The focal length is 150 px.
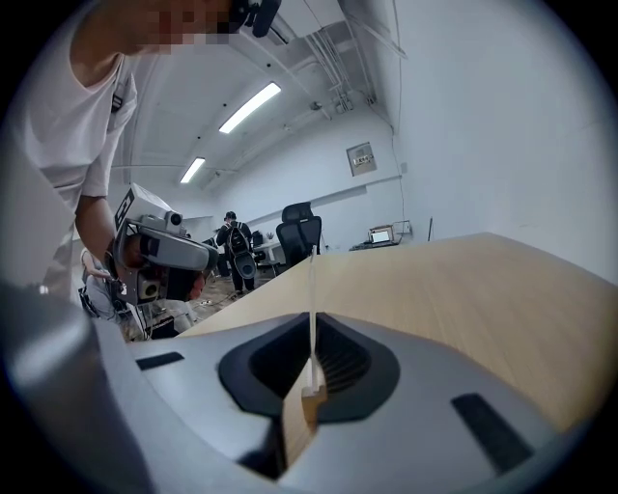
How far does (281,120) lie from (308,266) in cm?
289.4

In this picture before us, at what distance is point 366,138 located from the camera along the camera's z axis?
1.94 m

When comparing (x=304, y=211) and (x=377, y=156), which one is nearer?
(x=304, y=211)

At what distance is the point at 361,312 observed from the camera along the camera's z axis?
0.26 meters

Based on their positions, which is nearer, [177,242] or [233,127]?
[177,242]

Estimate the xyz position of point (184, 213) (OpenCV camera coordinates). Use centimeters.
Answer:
(-367.4, -89.5, 336.0)

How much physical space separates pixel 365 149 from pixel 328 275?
7.767ft

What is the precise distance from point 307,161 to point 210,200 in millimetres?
3484

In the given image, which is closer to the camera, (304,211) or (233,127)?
(304,211)

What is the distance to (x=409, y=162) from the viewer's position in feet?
4.76

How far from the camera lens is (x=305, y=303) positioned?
332mm

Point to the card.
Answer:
(313,289)

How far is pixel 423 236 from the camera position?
1584 mm

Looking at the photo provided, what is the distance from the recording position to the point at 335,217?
2605mm

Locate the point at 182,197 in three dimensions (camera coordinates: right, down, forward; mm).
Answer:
(-3727, -1368, 3266)

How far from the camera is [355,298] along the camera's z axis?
12.14 inches

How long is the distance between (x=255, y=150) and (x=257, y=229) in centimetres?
185.4

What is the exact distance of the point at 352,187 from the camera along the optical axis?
228.8 centimetres
